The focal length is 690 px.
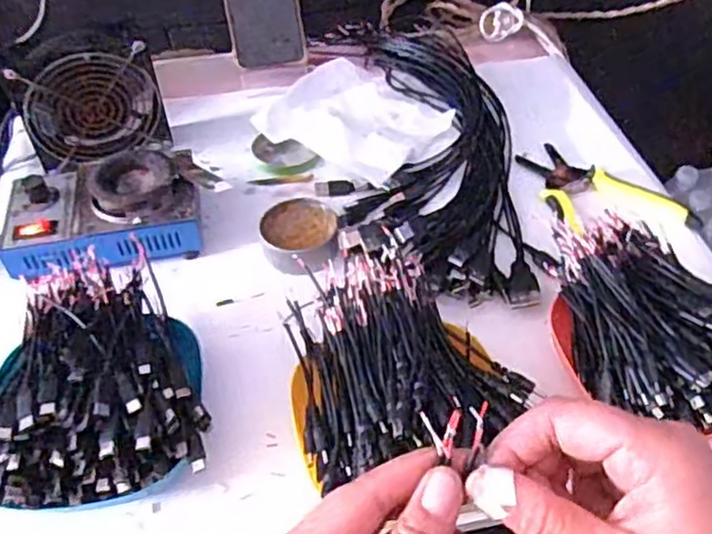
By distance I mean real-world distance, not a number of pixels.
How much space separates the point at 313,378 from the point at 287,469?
0.199 ft

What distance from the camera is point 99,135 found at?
64.5cm

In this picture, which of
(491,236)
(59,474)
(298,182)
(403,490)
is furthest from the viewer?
(298,182)

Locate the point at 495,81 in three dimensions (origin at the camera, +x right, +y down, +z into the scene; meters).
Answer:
(0.152, -0.202, 0.741)

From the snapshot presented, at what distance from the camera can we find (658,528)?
23.1 centimetres

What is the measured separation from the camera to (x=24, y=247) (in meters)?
0.545

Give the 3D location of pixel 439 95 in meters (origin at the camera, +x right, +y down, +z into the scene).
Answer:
(0.087, -0.179, 0.714)

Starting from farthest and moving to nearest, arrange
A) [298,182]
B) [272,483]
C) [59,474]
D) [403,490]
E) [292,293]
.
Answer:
[298,182] → [292,293] → [272,483] → [59,474] → [403,490]

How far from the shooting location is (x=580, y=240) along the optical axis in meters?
0.485

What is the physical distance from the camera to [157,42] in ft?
2.608

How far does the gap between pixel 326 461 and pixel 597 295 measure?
212 mm

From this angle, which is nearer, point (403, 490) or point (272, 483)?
point (403, 490)

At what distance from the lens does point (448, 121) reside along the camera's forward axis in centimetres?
68.4

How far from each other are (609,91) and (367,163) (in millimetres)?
616

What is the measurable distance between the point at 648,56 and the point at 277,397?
0.843 metres

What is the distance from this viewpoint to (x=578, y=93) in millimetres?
719

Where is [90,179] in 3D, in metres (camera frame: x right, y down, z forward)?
(-0.212, -0.070, 0.559)

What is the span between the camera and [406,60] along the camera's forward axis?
750 mm

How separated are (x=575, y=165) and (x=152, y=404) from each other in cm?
43.7

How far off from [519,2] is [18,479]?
69.2cm

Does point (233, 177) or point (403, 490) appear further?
point (233, 177)

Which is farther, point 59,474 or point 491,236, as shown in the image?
point 491,236

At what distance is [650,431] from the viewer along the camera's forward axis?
239 mm
